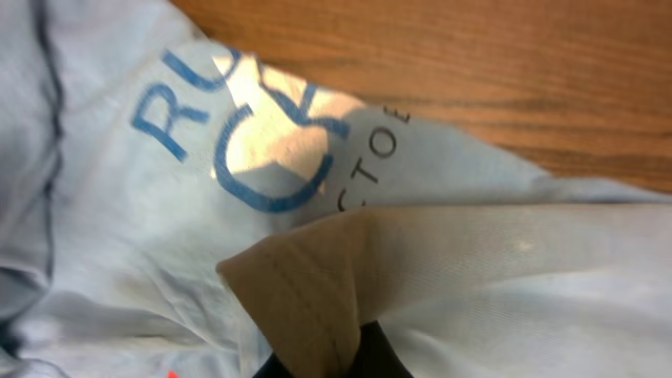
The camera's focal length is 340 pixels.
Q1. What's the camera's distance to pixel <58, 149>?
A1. around 17.2 centimetres

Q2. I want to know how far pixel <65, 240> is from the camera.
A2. around 18.5 centimetres

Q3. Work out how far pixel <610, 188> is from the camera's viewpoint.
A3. around 17.3 centimetres

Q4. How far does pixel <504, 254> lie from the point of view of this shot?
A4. around 16.5 centimetres

